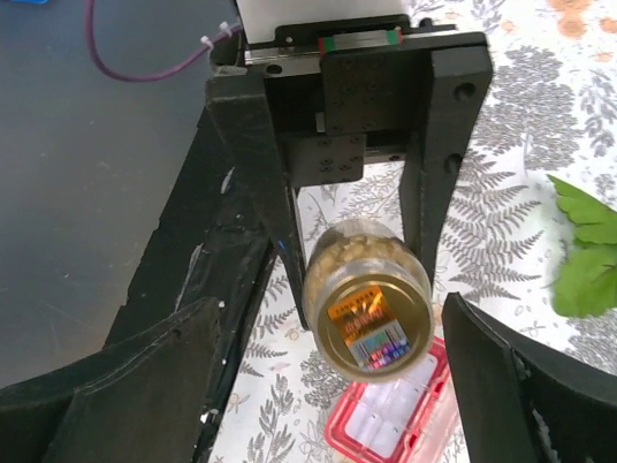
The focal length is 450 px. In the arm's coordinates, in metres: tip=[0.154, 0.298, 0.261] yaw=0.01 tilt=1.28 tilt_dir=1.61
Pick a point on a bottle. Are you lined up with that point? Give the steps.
Bottle: at (366, 297)
Where the gripper would land if lowered straight down: (331, 308)
Offset right in the image ≈ 0.012 m
Offset up in the image ≈ 0.001 m
Image right, in the arm's axes = (cos(yaw), sin(yaw)) = (cos(0.01), sin(0.01)) = (1.000, 0.010)
Image up, in the arm's axes = (-sin(yaw), cos(yaw)) = (-0.010, 1.000)
Move = offset right × image right + offset up × image up = 0.012 × (1.000, 0.010) + 0.001 × (-0.010, 1.000) = (0.012, 0.001) m
Target = tip + move = (0.154, 0.298) + (0.012, 0.001) = (0.166, 0.299) m
Length of the move = √(0.012² + 0.001²) = 0.012 m
Lined up (within 0.02 m)? 0.012 < 0.02, so yes
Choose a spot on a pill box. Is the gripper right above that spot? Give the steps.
Pill box: at (393, 426)
Where the gripper would land if lowered straight down: (331, 308)
Offset right in the image ≈ 0.024 m
Offset up in the image ≈ -0.028 m
Image right, in the arm's axes = (cos(yaw), sin(yaw)) = (cos(0.01), sin(0.01)) = (1.000, 0.010)
Image up, in the arm's axes = (-sin(yaw), cos(yaw)) = (-0.010, 1.000)
Move = offset right × image right + offset up × image up = 0.024 × (1.000, 0.010) + (-0.028) × (-0.010, 1.000) = (0.024, -0.028) m
Target = tip + move = (0.154, 0.298) + (0.024, -0.028) = (0.178, 0.270) m
Length of the move = √(0.024² + (-0.028)²) = 0.037 m
Lined up (within 0.02 m)? 0.037 ≥ 0.02, so no
